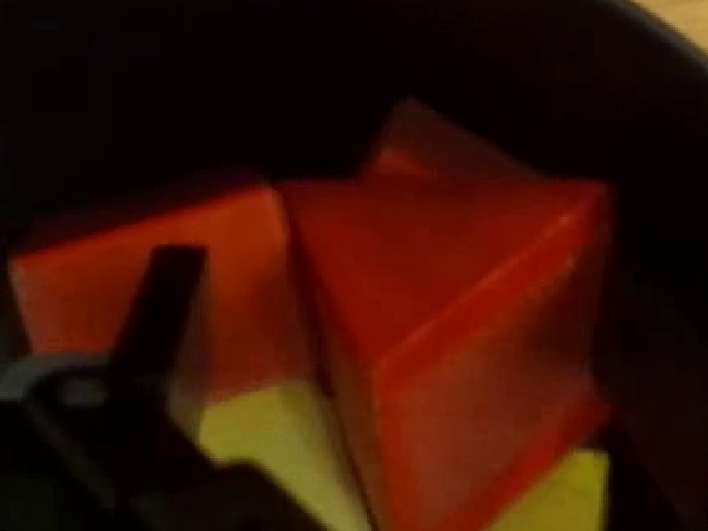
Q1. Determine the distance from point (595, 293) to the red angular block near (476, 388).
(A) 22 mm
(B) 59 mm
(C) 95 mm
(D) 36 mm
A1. A

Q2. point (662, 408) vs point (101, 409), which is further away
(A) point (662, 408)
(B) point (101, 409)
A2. A

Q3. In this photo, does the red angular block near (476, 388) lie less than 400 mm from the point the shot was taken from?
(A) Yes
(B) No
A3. A

